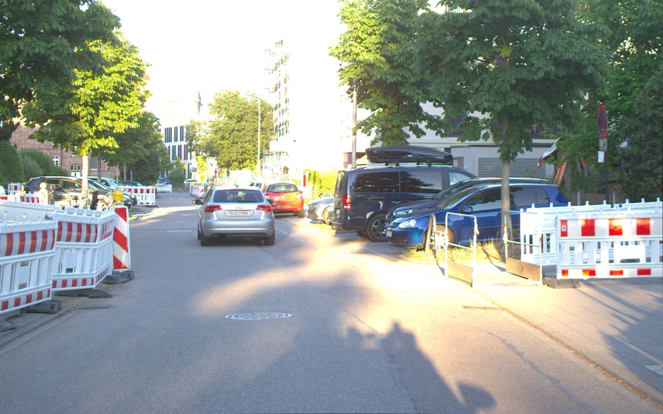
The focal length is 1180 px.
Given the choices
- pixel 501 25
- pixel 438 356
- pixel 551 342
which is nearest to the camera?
pixel 438 356

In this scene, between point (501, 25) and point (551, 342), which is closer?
point (551, 342)

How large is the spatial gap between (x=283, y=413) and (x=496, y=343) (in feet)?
14.1

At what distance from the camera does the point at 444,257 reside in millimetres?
23085

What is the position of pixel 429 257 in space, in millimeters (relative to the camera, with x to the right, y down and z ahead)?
(1960, 1064, 23135)

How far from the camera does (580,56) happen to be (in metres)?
21.6

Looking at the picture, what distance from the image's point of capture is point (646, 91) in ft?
93.1

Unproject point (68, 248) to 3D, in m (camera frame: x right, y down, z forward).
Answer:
(-3.30, 0.58, 14.94)

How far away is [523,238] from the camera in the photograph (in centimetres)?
2374

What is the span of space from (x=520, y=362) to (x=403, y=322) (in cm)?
285

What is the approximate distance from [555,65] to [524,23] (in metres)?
1.37

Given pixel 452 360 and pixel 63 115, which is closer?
pixel 452 360

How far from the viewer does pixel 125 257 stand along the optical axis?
19.5 metres

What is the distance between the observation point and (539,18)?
22298mm

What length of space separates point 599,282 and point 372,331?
273 inches

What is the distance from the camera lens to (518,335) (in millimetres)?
12540

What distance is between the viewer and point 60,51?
2071 centimetres

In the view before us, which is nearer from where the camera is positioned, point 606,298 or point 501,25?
point 606,298

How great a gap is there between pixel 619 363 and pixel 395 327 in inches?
119

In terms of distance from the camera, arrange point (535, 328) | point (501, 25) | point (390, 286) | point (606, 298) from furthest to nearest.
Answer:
point (501, 25) → point (390, 286) → point (606, 298) → point (535, 328)

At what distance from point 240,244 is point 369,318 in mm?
14145

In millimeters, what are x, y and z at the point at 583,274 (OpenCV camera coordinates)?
(3798, 1058, 17666)

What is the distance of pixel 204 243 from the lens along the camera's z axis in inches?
1109
